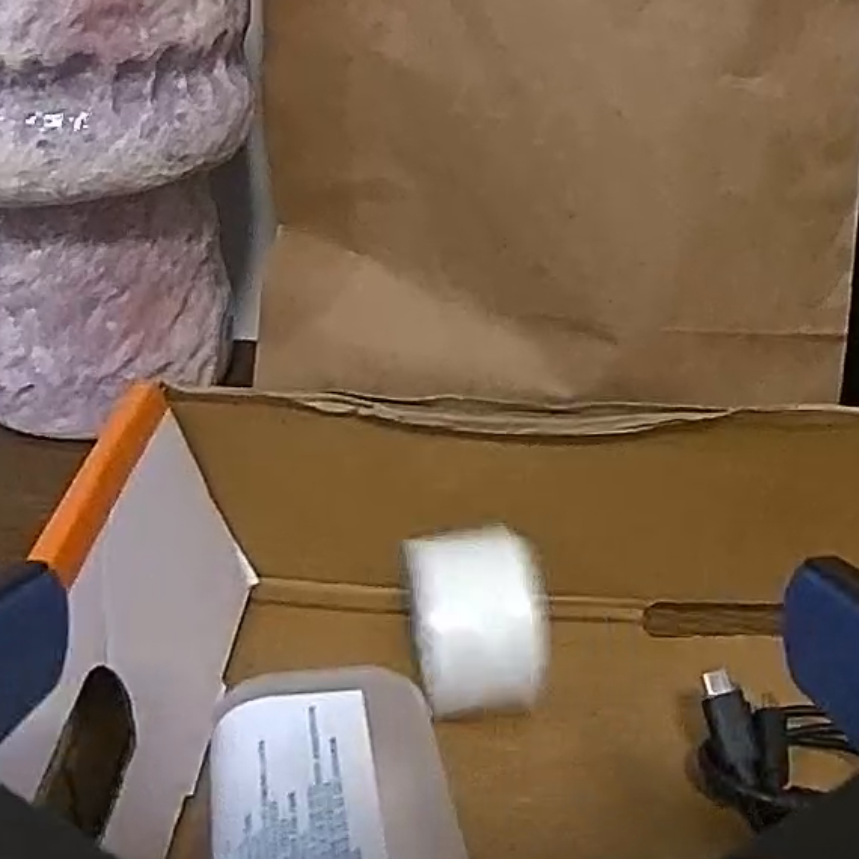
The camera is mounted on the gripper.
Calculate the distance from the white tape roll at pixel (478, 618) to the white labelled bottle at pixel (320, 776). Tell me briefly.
Best guess: 8.8 cm.
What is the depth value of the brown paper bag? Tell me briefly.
It's roughly 34.4 cm from the lens.
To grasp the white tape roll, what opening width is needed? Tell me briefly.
It measures about 3.3 cm.
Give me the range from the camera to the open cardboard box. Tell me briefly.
The depth is 24.8 cm.
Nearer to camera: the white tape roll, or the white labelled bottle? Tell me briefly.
The white labelled bottle.
